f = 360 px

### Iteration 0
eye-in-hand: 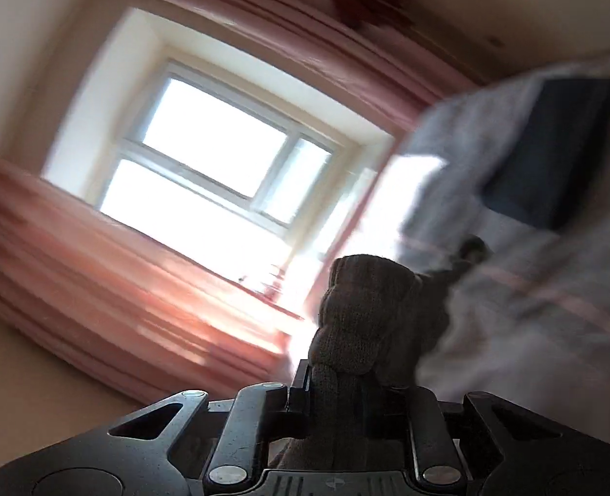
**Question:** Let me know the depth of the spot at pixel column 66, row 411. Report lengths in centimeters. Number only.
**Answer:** 163

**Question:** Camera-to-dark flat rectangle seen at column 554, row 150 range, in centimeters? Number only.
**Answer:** 48

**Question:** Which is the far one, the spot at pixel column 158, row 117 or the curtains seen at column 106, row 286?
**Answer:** spot at pixel column 158, row 117


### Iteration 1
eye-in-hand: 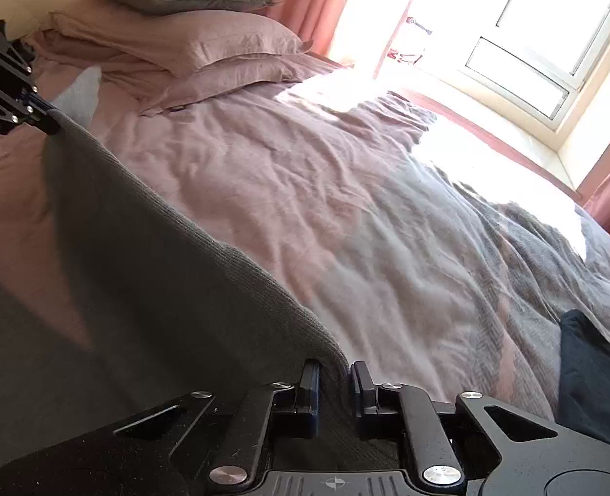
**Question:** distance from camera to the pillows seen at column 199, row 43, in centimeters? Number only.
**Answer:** 63

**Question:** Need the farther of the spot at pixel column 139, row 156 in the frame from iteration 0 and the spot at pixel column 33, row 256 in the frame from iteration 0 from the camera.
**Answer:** spot at pixel column 139, row 156 in the frame from iteration 0

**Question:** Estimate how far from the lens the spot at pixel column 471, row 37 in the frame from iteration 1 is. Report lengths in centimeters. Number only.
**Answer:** 192

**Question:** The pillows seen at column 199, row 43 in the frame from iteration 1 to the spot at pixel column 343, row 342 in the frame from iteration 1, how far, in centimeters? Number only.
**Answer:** 63

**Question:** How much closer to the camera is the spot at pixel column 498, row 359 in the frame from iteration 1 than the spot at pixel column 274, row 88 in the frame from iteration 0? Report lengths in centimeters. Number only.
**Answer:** 211

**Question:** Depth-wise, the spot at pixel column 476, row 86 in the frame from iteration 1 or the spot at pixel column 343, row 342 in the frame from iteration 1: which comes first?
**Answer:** spot at pixel column 343, row 342 in the frame from iteration 1

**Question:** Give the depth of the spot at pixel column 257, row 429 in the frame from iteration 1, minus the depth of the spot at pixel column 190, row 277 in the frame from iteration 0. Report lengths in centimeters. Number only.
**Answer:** -181

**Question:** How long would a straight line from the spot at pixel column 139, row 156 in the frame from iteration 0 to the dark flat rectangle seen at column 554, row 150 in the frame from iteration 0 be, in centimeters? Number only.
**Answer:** 258

